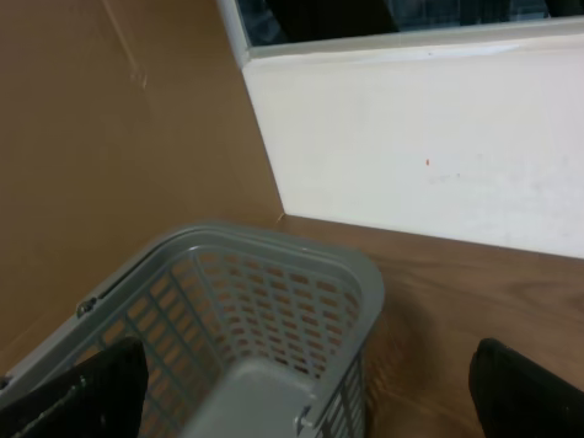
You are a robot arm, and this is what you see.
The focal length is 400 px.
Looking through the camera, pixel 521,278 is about 26 inches away.
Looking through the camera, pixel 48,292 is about 21 inches away.
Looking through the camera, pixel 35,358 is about 15 inches away.
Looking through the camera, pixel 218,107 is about 29 inches away.
